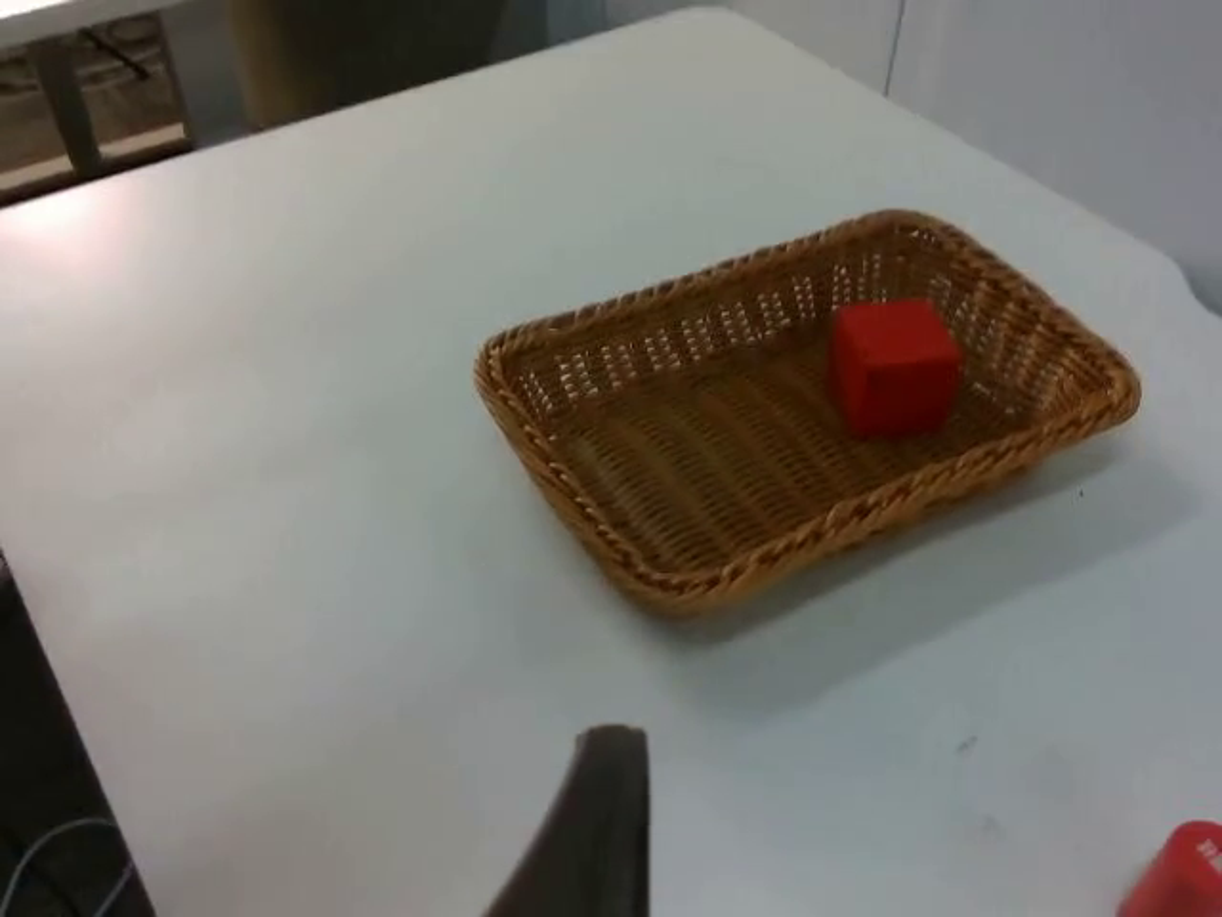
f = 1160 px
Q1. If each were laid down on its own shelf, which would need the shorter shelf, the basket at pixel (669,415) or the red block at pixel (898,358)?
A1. The red block.

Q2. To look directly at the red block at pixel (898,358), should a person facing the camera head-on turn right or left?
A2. Left.

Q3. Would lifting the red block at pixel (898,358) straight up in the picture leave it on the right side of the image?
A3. Yes.

